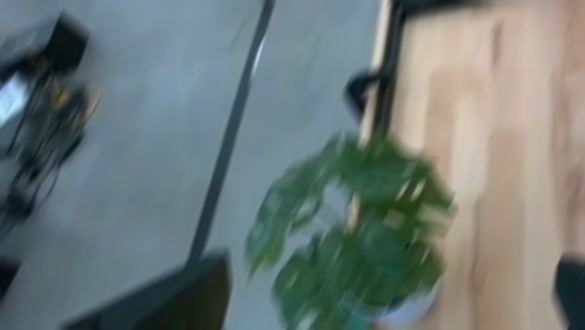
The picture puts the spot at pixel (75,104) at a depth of 2.93m.
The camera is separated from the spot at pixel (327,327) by 0.37m.
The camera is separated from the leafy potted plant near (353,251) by 0.35m.
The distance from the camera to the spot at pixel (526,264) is 0.47m.
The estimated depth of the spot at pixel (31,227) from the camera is 2.60m.
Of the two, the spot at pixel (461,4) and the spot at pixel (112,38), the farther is the spot at pixel (112,38).
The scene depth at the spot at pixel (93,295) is 2.11m.
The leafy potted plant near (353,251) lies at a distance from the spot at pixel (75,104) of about 2.93m.
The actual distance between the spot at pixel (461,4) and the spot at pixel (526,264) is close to 0.42m.
